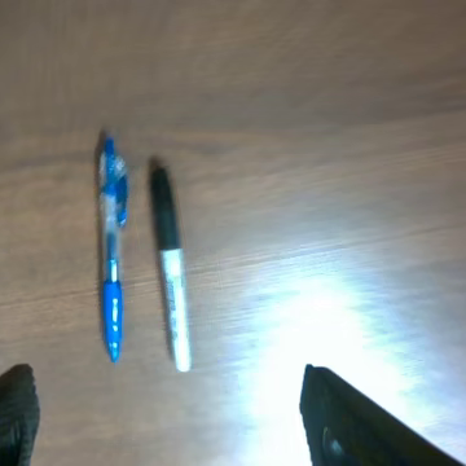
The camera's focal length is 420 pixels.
Ignoring sideways offset, the blue pen at pixel (111, 163) is ahead of the fingertips along the tool axis by 7 in.
The blue pen at pixel (111, 163) lies to the gripper's left.
